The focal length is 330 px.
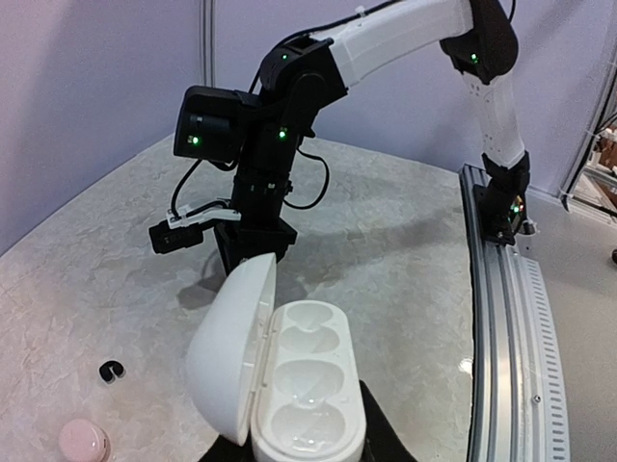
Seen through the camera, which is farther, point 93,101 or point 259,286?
point 93,101

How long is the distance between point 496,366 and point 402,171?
46.6 centimetres

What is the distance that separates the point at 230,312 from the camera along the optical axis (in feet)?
0.23

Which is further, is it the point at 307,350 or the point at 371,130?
the point at 371,130

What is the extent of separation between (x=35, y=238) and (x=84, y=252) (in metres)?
0.13

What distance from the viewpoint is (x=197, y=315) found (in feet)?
1.19

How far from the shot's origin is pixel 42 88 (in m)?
0.40

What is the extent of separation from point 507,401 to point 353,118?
2.313ft

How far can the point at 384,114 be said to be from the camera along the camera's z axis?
763 mm

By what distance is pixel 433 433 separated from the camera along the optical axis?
0.27 meters

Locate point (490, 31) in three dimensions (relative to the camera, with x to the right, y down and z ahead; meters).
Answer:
(0.209, -0.221, 0.286)

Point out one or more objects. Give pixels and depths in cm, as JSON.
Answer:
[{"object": "lid", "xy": [229, 354], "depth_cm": 6.0}, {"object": "white charging case", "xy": [307, 385], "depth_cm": 6.5}]

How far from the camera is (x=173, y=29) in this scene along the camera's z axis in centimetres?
65.8

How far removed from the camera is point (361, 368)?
0.33 metres

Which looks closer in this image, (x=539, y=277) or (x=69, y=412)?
(x=69, y=412)

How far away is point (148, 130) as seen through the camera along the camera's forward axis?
0.71 meters

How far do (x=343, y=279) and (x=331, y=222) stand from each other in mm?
123

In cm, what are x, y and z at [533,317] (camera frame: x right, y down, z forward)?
(33.2, 13.2, 38.7)
